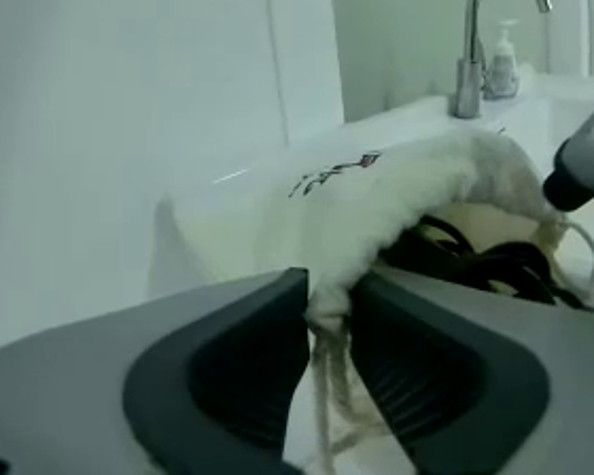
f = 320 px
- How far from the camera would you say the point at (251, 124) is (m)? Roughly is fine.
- Roughly 0.35 m from the viewpoint.
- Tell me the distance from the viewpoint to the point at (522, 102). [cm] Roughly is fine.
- The camera is 52 cm from the point at (522, 102).
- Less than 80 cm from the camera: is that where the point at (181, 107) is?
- yes
